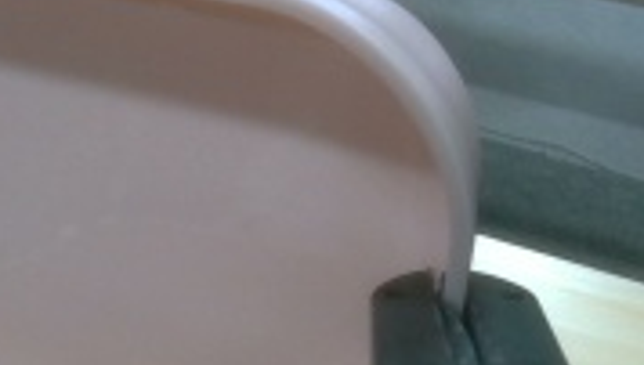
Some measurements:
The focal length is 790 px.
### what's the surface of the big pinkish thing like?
plain and smooth, no print

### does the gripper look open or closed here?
it looks nearly closed, with the fingers together around the thin rim.

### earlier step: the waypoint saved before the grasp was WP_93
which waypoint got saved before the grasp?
WP_93

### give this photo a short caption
dark gripper fingers at a pinkish rounded edge

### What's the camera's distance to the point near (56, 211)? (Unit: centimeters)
Roughly 17.4 centimeters.

